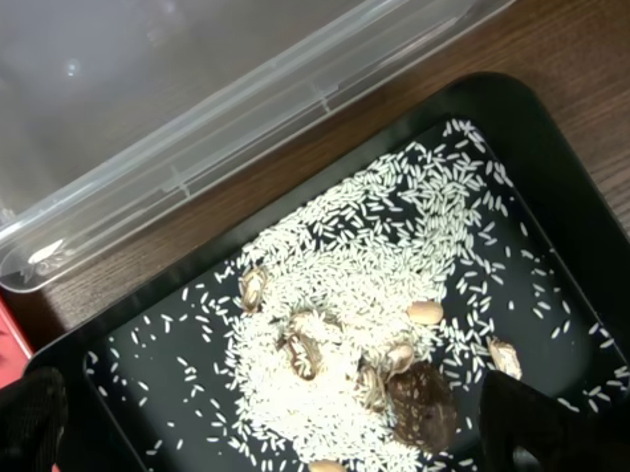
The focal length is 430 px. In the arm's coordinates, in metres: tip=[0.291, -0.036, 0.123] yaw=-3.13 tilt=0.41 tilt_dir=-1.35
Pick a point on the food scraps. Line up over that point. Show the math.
Food scraps: pixel (382, 325)
Spot straight below the gripper: (294, 292)
Error right in the image: about 0.045 m
Error up in the image: about -0.016 m
Image right, in the arm's axes = (cos(yaw), sin(yaw)) = (cos(-3.13), sin(-3.13)) = (-1.000, -0.012)
Image up, in the arm's axes = (-sin(yaw), cos(yaw)) = (0.012, -1.000)
Move = error right * image right + error up * image up = 0.045 * (-1.000, -0.012) + (-0.016) * (0.012, -1.000) = (-0.045, 0.015) m
New position = tip + move = (0.291, -0.036) + (-0.045, 0.015) = (0.246, -0.021) m
Distance to move = sqrt((-0.045)^2 + 0.015^2) = 0.047 m
Lined up already (within 0.02 m)? 0.047 >= 0.02, so no
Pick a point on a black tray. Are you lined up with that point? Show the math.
Black tray: pixel (593, 234)
Spot straight below the gripper: (294, 292)
Error right in the image: about 0.130 m
Error up in the image: about 0.032 m
Image right, in the arm's axes = (cos(yaw), sin(yaw)) = (cos(-3.13), sin(-3.13)) = (-1.000, -0.012)
Image up, in the arm's axes = (-sin(yaw), cos(yaw)) = (0.012, -1.000)
Move = error right * image right + error up * image up = 0.130 * (-1.000, -0.012) + 0.032 * (0.012, -1.000) = (-0.130, -0.034) m
New position = tip + move = (0.291, -0.036) + (-0.130, -0.034) = (0.161, -0.070) m
Distance to move = sqrt((-0.130)^2 + (-0.034)^2) = 0.134 m
Lined up (within 0.02 m)? 0.134 >= 0.02, so no
